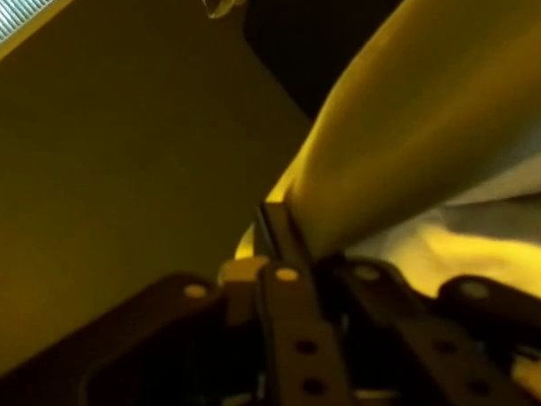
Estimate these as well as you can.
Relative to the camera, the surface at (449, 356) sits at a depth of 10.1 centimetres.
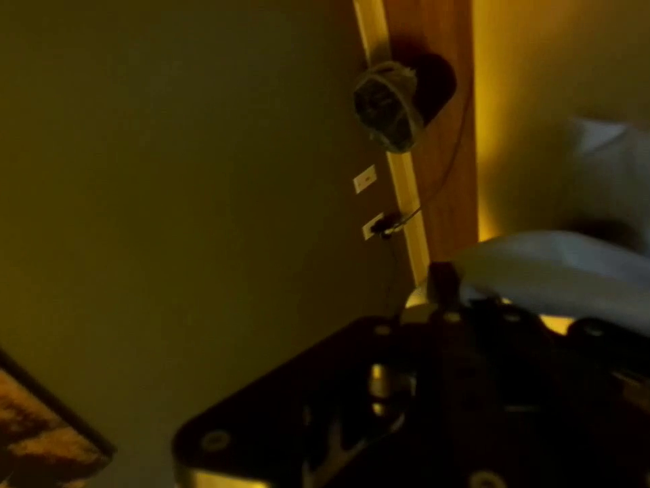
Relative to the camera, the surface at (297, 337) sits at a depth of 181.8 centimetres.
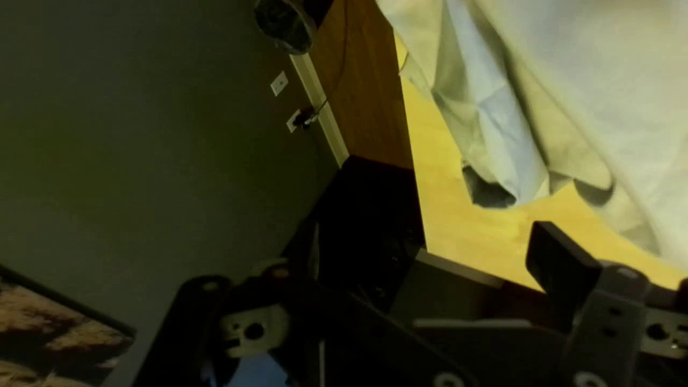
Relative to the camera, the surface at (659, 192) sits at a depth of 23.5 centimetres.
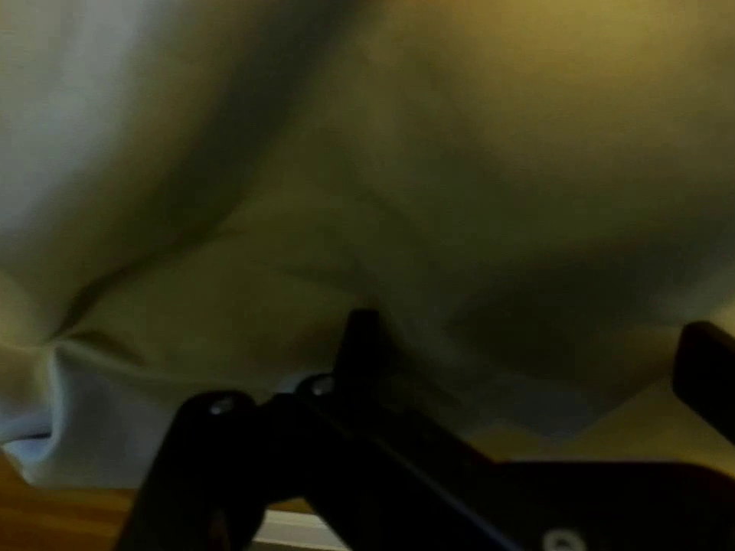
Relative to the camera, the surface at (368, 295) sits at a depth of 15.5 centimetres.
